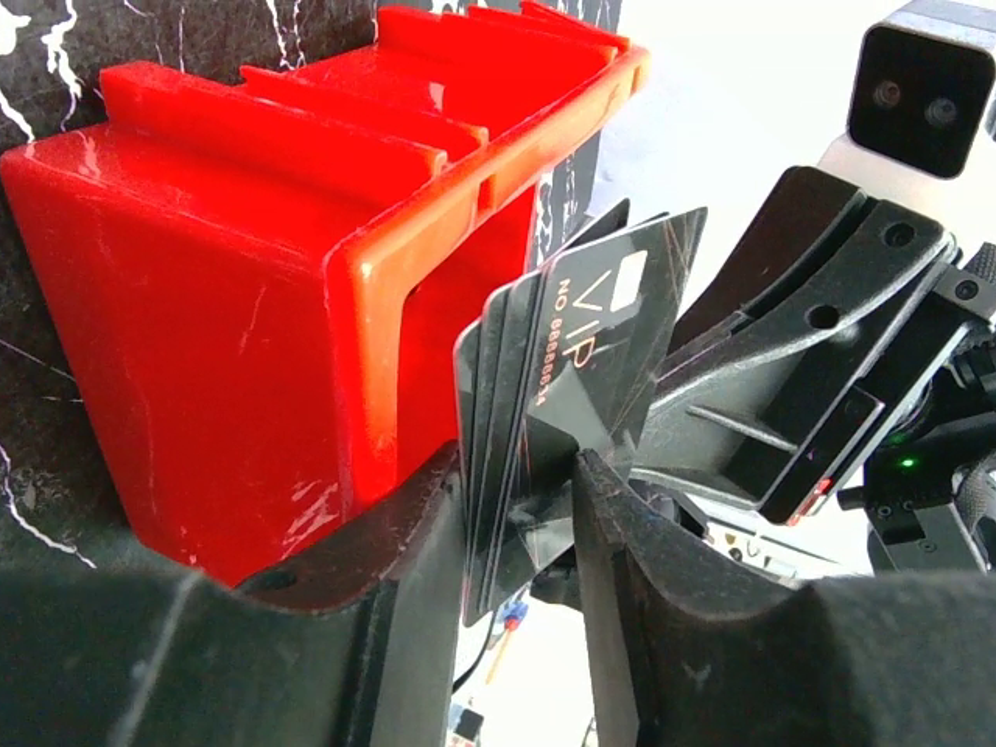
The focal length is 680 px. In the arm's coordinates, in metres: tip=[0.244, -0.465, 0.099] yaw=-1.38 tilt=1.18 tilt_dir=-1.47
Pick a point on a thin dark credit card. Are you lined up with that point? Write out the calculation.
Thin dark credit card: pixel (610, 296)
Going straight down, the gripper lands at: (194, 339)
Error right in the image ~ 0.018 m
Error up in the image ~ 0.039 m
Image right, in the arm's axes = (cos(yaw), sin(yaw)) = (cos(-1.38), sin(-1.38)) = (0.190, -0.982)
Image up, in the arm's axes = (-sin(yaw), cos(yaw)) = (0.982, 0.190)
Move = error right * image right + error up * image up = 0.018 * (0.190, -0.982) + 0.039 * (0.982, 0.190) = (0.042, -0.010) m
New position = tip + move = (0.244, -0.465) + (0.042, -0.010) = (0.286, -0.475) m
Length of the move = sqrt(0.042**2 + (-0.010)**2) = 0.043 m
Lined up (within 0.02 m)? 0.043 >= 0.02, so no
